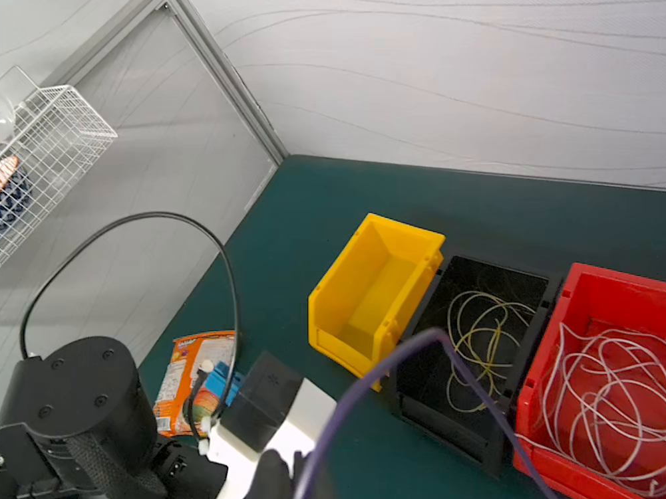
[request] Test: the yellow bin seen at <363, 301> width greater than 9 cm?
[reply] Yes
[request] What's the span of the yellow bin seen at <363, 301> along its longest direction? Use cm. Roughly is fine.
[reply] It's 19 cm long.
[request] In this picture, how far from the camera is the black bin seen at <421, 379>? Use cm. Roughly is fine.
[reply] 51 cm from the camera.
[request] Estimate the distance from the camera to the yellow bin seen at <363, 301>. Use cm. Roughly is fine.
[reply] The depth is 62 cm.
